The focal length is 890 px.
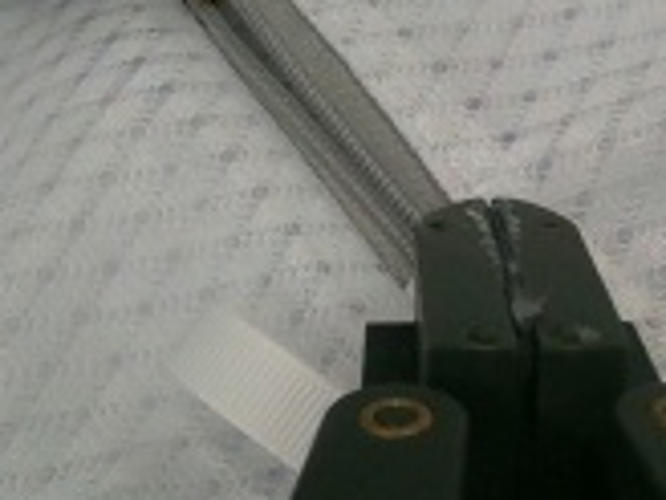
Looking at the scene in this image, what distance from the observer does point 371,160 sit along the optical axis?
0.121m

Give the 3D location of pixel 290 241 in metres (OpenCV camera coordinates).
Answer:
(-0.005, -0.001, 0.120)

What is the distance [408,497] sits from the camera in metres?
0.060

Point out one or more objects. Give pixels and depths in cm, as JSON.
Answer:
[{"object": "small white label", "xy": [245, 376], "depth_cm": 9.5}]

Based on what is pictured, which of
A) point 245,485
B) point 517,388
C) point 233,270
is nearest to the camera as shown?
point 517,388

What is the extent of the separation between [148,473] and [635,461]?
2.31 inches

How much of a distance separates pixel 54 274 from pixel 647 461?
88 mm

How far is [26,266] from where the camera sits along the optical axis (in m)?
0.127

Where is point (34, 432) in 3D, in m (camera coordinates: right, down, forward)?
(-0.038, 0.023, 0.118)

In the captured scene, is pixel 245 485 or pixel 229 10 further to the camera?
pixel 229 10

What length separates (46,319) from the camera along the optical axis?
12.3 centimetres

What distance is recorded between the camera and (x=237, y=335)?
0.318 ft

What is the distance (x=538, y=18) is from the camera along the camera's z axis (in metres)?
0.126

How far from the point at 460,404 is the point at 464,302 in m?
0.010

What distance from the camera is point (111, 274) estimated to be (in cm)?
12.3

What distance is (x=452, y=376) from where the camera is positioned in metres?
0.074

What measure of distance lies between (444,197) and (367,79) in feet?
0.076

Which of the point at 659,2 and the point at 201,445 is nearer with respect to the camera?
the point at 201,445
